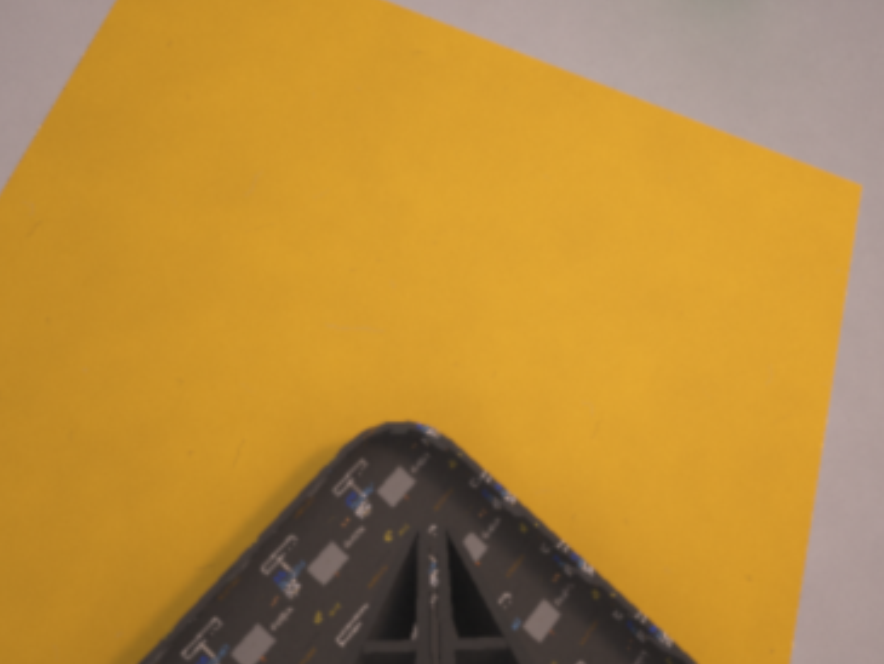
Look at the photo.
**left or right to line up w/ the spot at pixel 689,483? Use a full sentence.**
To reach the spot at pixel 689,483, the hand has to go right.

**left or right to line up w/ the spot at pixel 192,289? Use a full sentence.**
To reach the spot at pixel 192,289, the hand has to go left.

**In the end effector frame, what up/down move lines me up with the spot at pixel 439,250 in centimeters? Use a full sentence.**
From the hand camera's perspective, the spot at pixel 439,250 is offset from the gripper centerline by 0.6 cm up.

